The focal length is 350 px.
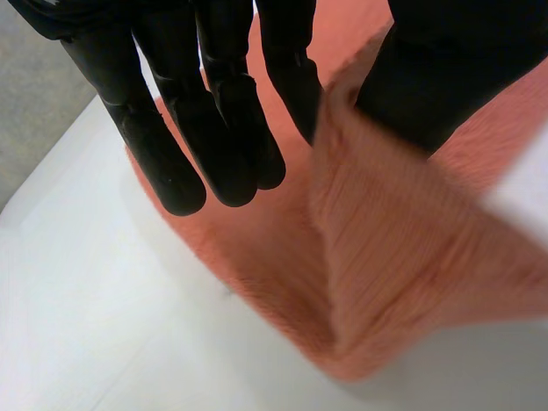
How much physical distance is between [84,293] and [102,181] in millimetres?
153

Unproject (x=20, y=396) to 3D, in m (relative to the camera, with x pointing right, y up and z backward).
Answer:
(-0.229, -0.173, -0.306)

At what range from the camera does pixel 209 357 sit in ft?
0.747

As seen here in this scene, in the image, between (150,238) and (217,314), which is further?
(150,238)

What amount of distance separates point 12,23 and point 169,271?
0.521 m

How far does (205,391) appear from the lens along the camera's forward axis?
218 millimetres

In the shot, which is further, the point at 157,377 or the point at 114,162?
the point at 114,162

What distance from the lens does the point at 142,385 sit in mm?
244

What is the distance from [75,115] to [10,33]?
145 mm

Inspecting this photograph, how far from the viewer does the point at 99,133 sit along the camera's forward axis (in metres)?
0.508

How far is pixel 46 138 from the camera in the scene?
616mm

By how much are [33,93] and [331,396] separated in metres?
0.659

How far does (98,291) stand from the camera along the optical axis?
319mm

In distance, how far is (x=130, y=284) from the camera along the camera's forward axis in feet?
0.990

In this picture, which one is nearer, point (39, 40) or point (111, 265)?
point (111, 265)

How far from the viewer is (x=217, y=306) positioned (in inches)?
9.66

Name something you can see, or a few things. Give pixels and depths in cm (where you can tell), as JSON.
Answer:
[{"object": "towel", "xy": [386, 259]}, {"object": "white table", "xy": [97, 330], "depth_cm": 29.5}]

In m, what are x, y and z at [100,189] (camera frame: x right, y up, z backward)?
(-0.210, 0.020, -0.416)
